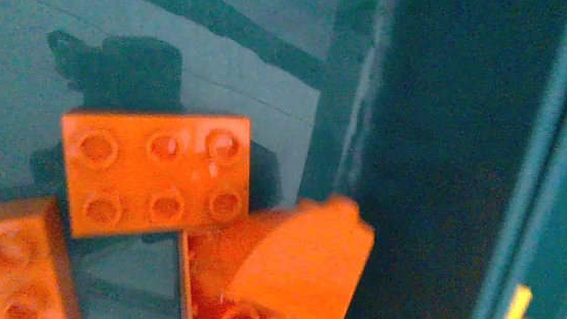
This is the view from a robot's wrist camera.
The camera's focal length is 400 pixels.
From this photo, how wide is the orange lego near (142, 172), in millimeters?
Around 32 mm.
Give me a length estimate for the orange lego near (142, 172). (in millimeters)
Around 47 mm.
Distance of the orange lego near (142, 172) from the lens, in millimeters?
Around 108 mm.
